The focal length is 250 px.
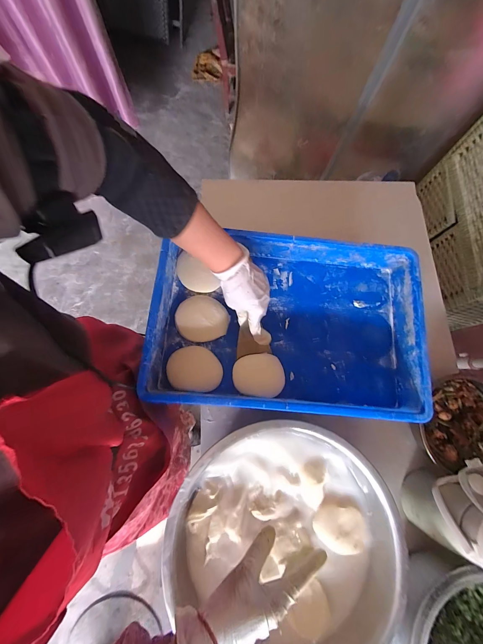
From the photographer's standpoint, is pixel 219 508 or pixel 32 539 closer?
pixel 32 539

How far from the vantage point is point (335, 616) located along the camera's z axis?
1.370ft

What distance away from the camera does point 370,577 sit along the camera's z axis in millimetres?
427

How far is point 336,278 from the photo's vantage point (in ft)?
1.69

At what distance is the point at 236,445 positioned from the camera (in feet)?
1.53

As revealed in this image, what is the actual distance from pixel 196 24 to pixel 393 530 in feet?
8.66

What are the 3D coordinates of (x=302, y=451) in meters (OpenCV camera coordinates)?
(0.113, 0.242, 0.472)

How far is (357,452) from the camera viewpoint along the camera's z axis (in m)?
0.44

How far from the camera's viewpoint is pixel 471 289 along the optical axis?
0.82m

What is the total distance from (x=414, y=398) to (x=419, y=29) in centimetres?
129.0

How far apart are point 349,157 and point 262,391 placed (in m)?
1.30

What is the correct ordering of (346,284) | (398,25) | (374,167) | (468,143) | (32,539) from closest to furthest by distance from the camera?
(32,539) < (346,284) < (398,25) < (468,143) < (374,167)

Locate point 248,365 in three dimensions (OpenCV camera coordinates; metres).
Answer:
(0.013, 0.079, 0.460)

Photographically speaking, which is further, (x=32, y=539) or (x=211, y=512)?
(x=211, y=512)

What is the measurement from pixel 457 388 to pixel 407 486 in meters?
0.23

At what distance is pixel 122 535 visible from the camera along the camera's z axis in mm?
363

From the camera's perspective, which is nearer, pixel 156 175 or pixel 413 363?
pixel 156 175

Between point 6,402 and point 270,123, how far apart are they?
1299 mm

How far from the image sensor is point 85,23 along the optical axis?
100.4 centimetres

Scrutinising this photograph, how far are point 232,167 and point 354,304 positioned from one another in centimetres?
112.5

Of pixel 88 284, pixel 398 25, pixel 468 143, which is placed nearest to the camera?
pixel 398 25

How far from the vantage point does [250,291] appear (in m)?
0.39

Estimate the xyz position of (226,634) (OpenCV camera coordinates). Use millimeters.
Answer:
(-15, 315, 254)
